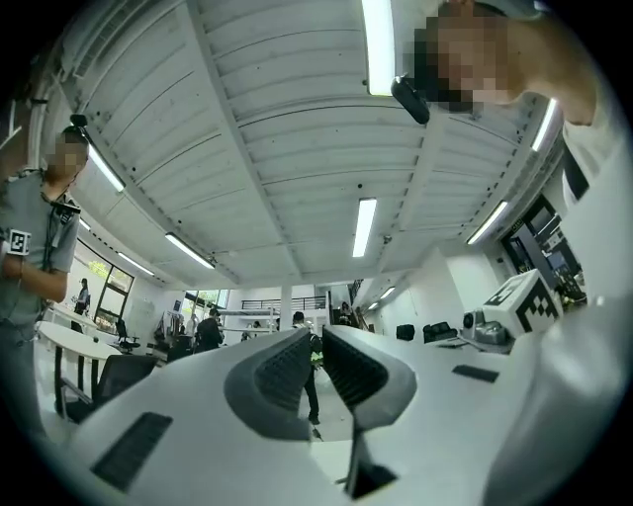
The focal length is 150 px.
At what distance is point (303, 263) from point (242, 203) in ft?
6.51

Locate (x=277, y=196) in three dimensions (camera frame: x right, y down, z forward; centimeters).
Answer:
(-52.5, -76.7, 190.0)

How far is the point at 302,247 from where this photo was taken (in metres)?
2.96

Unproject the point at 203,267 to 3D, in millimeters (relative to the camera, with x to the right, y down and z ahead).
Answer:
(-2830, 358, 3205)

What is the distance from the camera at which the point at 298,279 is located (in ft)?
12.75

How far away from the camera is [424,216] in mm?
2343

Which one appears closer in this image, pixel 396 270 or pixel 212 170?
pixel 212 170

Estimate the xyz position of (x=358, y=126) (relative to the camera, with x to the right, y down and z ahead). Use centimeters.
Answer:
(42.4, -127.5, 121.1)

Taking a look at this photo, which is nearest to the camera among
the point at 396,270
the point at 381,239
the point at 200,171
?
the point at 200,171

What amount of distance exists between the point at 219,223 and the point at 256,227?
0.65 metres

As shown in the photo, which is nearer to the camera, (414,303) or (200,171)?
(200,171)

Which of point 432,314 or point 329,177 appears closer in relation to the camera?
point 329,177

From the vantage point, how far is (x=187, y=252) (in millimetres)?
2146

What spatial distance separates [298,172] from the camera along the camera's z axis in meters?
1.64

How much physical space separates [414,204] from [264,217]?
6.962 feet

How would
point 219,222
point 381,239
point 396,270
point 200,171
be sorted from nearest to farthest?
point 200,171, point 219,222, point 381,239, point 396,270

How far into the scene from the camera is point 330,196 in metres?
1.96

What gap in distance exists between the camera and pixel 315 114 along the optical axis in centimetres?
110.3

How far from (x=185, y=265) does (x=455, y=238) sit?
22.155 ft

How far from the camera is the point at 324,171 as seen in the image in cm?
164.3

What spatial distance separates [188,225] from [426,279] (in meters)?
5.42

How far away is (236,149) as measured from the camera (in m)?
1.16

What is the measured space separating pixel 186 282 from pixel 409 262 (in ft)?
21.95
